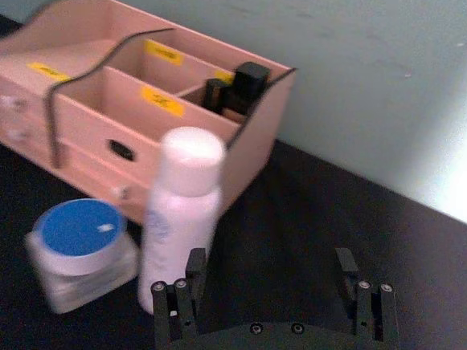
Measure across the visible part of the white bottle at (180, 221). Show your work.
Actual size ~ 4.3 cm
Edges: (145, 215), (214, 228)
Size in the image = sqrt((214 - 145)**2 + (228 - 215)**2) = 70 px
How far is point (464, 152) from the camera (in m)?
0.42
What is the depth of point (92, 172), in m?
0.32
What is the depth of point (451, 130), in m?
0.41
